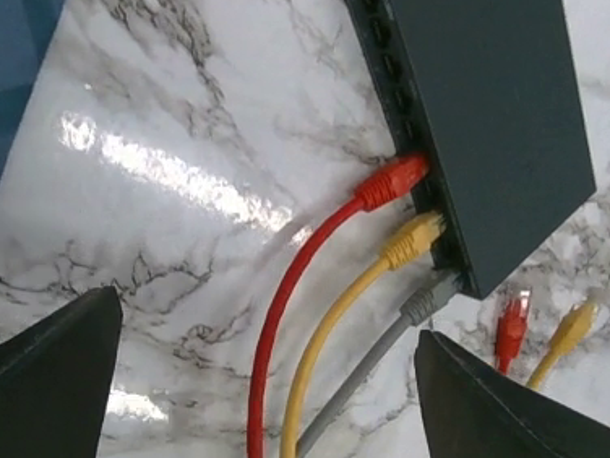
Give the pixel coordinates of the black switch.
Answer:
(489, 64)

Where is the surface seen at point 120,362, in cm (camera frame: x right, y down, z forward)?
(-6.6, 4.8, 22.3)

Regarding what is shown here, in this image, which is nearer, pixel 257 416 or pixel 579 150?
pixel 257 416

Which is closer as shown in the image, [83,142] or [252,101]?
[83,142]

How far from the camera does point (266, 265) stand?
0.830 feet

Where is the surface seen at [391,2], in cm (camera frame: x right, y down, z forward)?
(3.2, -8.3, 23.8)

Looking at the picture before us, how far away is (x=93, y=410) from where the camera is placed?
0.425 ft

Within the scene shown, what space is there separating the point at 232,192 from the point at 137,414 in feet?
0.295

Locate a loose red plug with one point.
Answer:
(511, 325)

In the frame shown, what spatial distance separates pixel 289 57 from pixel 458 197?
94mm

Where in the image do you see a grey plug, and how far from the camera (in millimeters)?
(430, 298), 290 millimeters

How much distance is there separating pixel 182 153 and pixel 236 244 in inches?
1.61

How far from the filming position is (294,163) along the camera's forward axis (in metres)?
0.253

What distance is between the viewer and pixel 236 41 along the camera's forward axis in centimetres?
23.0

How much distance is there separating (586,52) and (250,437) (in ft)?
0.903

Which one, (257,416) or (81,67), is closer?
(81,67)

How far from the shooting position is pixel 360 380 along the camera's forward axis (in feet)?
0.942

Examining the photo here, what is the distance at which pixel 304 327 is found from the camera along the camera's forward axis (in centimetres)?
27.0

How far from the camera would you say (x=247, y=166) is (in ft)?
0.790

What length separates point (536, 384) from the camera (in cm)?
37.3

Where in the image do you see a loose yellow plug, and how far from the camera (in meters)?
(573, 328), 0.386 meters
